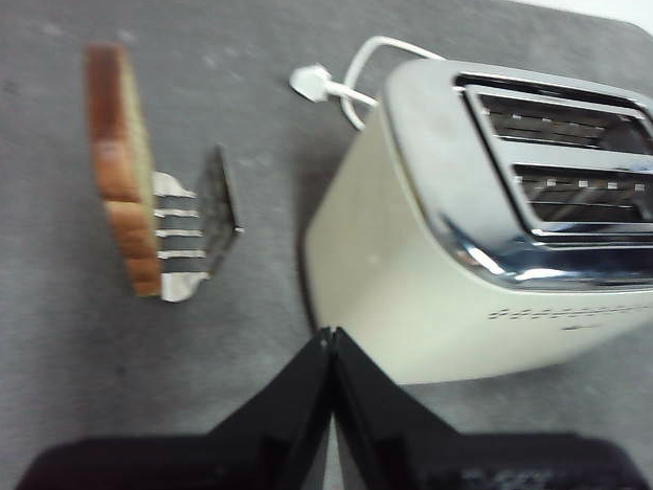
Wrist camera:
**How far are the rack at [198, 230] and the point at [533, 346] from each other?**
Approximately 25.7 cm.

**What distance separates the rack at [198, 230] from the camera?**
Approximately 37.7 cm.

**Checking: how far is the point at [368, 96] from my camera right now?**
Approximately 53.7 cm.

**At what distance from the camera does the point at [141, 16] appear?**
Approximately 49.3 cm.

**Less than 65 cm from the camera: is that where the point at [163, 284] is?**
Yes.

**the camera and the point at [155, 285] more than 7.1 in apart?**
Yes.

